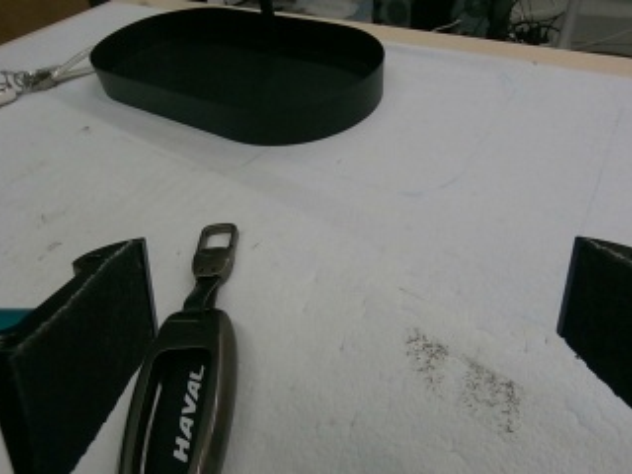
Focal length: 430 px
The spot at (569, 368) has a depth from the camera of 17 cm.
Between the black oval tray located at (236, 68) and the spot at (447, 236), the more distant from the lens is the black oval tray located at (236, 68).
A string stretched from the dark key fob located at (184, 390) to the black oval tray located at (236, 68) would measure 33 cm.
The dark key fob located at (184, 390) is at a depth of 16 cm.
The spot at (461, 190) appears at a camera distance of 26 cm.
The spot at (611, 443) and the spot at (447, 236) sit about 11 cm from each other.
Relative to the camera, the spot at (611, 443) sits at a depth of 15 cm.
